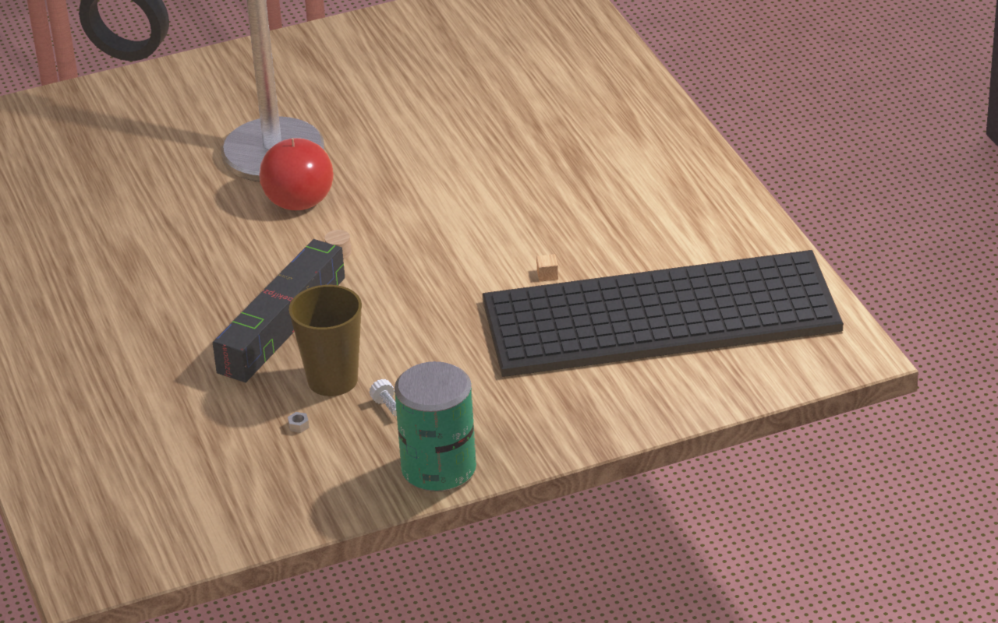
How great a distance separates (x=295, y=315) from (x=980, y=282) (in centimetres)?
153.3

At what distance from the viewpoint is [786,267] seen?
295.3 centimetres

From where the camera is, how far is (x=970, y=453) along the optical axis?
12.327ft

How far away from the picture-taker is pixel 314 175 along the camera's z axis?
3.06 meters

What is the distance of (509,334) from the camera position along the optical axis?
9.459ft

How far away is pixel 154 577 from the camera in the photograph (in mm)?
2641

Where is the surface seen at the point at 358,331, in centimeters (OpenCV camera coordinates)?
(-14.2, 2.0, 280.9)

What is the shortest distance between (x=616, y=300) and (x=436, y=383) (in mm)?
315

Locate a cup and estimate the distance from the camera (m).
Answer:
[328, 337], 2.784 m

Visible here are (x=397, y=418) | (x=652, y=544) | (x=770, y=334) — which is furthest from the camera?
(x=652, y=544)

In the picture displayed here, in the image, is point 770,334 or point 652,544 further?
point 652,544

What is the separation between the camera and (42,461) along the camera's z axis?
2.78m

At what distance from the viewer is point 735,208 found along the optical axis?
3070mm

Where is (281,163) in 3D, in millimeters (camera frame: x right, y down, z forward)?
(-238, -162, 3055)

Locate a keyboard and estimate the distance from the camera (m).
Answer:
(660, 312), 2.901 m

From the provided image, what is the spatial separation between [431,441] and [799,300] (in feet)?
1.52

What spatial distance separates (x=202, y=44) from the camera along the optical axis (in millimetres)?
4651

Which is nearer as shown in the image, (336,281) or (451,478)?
(451,478)

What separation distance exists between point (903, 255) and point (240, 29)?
4.068 ft
